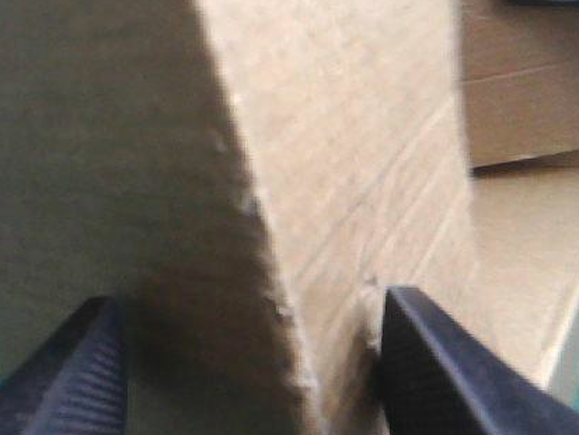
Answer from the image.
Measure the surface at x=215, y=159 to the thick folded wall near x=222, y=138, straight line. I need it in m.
~0.004m
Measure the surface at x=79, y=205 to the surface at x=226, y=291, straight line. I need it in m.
~0.031m
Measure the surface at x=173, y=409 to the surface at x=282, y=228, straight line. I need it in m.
~0.046m
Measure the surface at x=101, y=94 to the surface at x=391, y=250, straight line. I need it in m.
~0.067m
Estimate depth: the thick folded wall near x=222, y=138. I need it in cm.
The thick folded wall near x=222, y=138 sits about 9.1cm away.
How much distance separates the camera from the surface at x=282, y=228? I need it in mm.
Roughly 99mm.
